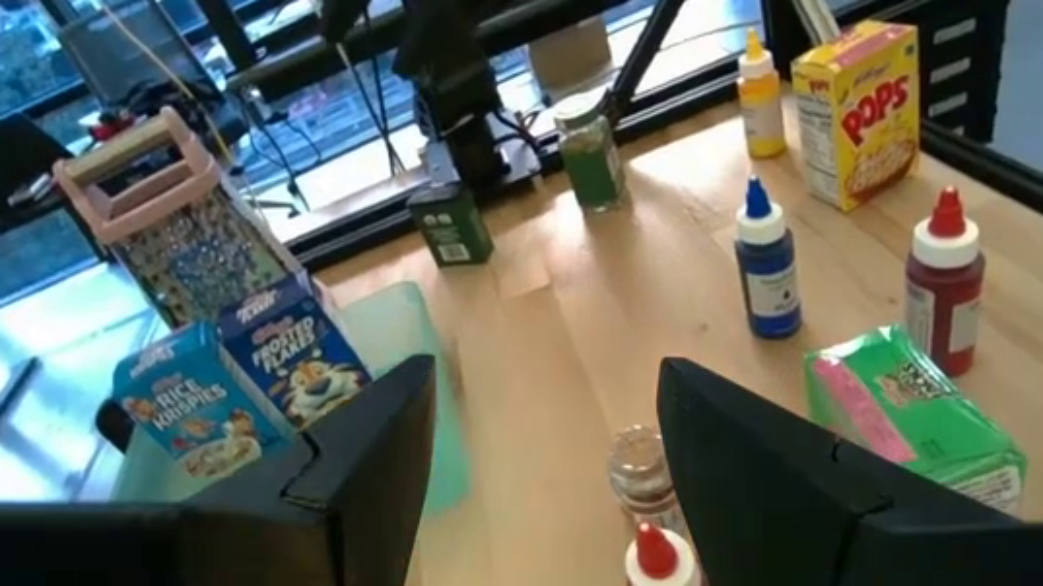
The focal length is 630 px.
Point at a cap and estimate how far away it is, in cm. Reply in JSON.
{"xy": [944, 231], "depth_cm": 31.6}
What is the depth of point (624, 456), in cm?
33.1
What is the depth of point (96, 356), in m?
2.71
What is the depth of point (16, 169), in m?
1.90
